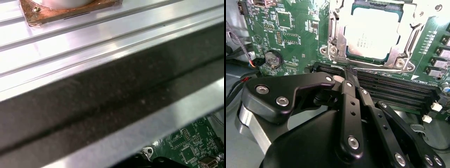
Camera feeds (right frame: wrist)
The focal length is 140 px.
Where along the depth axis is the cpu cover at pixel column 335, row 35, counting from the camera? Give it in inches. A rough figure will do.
5 inches
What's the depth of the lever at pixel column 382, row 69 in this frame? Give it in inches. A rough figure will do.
6 inches
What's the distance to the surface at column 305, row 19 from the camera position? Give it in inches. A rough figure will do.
6 inches
